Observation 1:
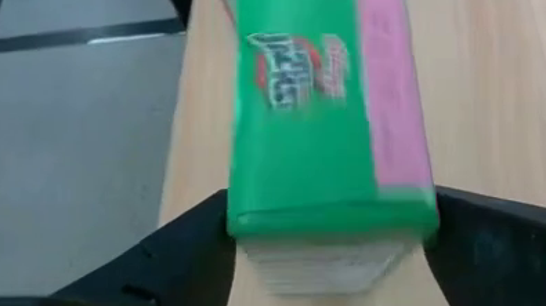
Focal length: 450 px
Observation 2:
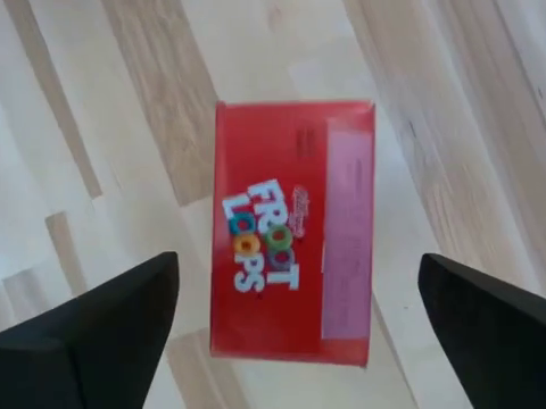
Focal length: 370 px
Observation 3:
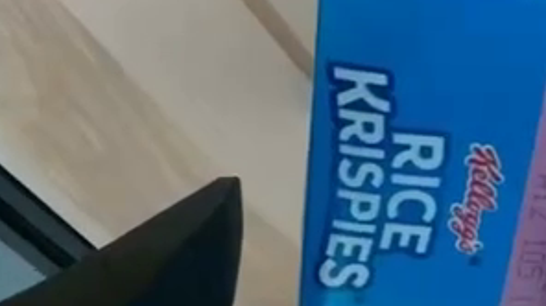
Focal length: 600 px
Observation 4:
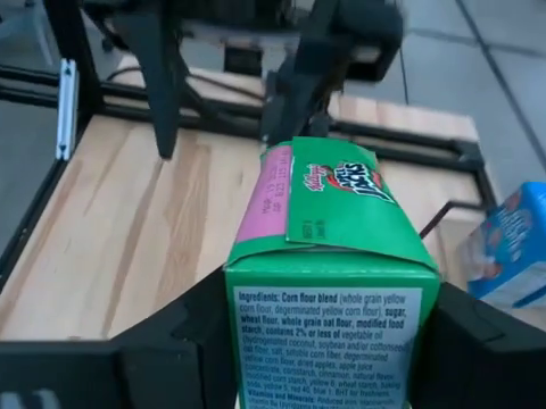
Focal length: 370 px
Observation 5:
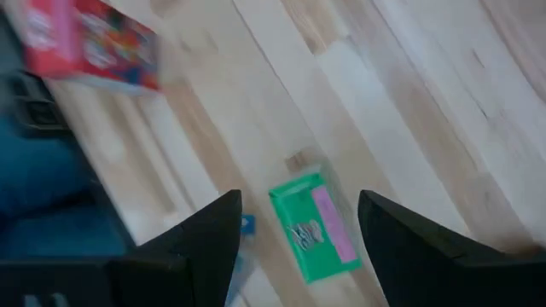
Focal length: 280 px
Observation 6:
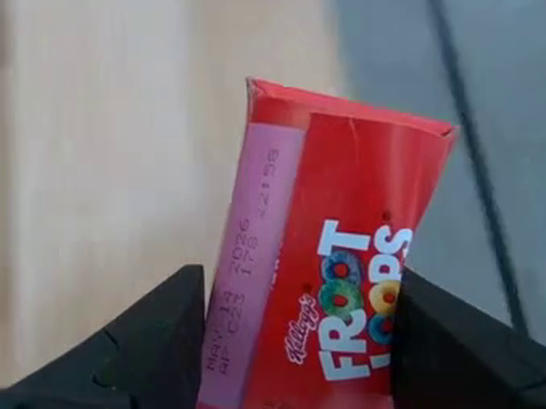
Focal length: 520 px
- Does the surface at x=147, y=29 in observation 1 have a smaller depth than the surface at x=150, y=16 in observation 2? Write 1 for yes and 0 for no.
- 0
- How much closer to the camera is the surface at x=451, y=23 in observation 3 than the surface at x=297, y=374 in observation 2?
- 153 millimeters
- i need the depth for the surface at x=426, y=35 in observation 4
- 2726 millimeters
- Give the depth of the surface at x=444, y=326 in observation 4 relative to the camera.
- 68 millimeters
